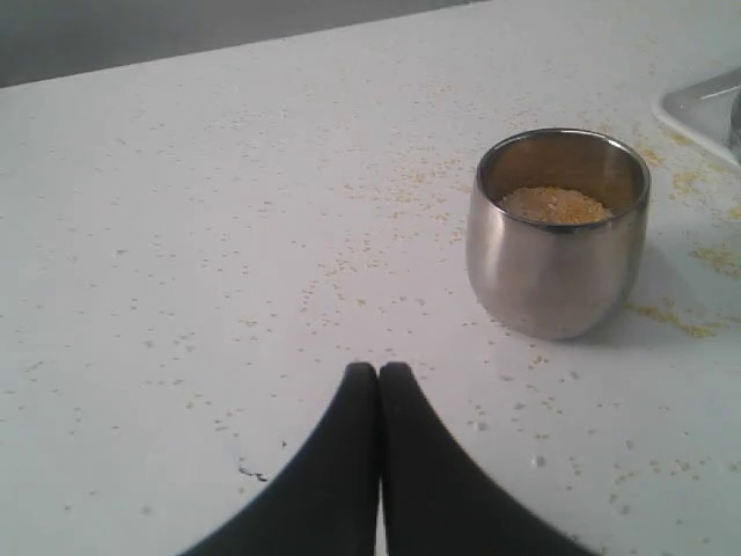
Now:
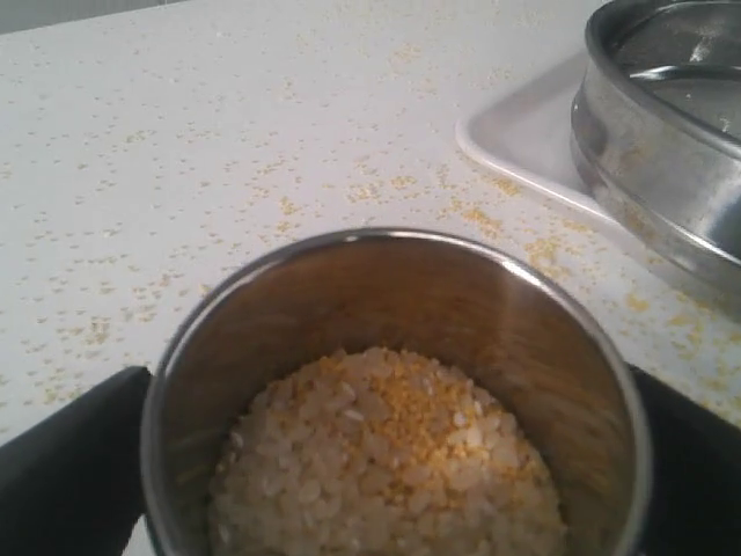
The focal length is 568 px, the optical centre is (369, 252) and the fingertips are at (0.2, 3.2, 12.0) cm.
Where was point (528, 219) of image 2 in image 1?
[684, 160]
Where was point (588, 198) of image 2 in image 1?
[728, 150]
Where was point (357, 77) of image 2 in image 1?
[598, 59]
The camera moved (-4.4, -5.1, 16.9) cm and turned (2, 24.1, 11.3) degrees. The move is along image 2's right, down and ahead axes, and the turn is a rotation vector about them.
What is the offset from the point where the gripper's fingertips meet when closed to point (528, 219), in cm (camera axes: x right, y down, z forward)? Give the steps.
In image 1: (684, 160)
Lens distortion: small
With the camera's turn undone = (684, 160) rotated by (-2, -24.1, -11.3) degrees = (400, 159)
Shift in x = 400 − 528 = -128 px
Pixels from centre = 400 − 369 = 31 px
Depth = (focal length × move right − pixels from centre × move ahead) / shift = (568 × (-4.4) − 31 × 16.9) / (-128) = (-2499.2 − 523.9) / (-128) = -3023.1 / (-128) = 23.6 cm
Right of the camera = (x − centre x) × depth / focal length = (528 − 369) × 23.6 / 568 = 6.6 cm
Down from the camera = (y − centre y) × depth / focal length = (219 − 252) × 23.6 / 568 = -1.4 cm
From the fingertips = (right, down, depth) − fingertips = (6.6, -1.4, 23.6) − (0.2, 3.2, 12.0) = (6.4, -4.6, 11.6) cm
Is that point where the fingertips would close? no
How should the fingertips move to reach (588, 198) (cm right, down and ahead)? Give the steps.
In image 1: (728, 150)
Lens distortion: small
With the camera's turn undone = (728, 150) rotated by (-2, -24.1, -11.3) degrees = (431, 146)
Shift in x = 431 − 588 = -157 px
Pixels from centre = 431 − 369 = 62 px
Depth = (focal length × move right − pixels from centre × move ahead) / shift = (568 × (-4.4) − 62 × 16.9) / (-157) = (-2499.2 − 1047.8) / (-157) = -3547 / (-157) = 22.6 cm
Right of the camera = (x − centre x) × depth / focal length = (588 − 369) × 22.6 / 568 = 8.7 cm
Down from the camera = (y − centre y) × depth / focal length = (198 − 252) × 22.6 / 568 = -2.1 cm
From the fingertips = (right, down, depth) − fingertips = (8.7, -2.1, 22.6) − (0.2, 3.2, 12.0) = (8.5, -5.3, 10.6) cm
Is that point where the fingertips would close? no
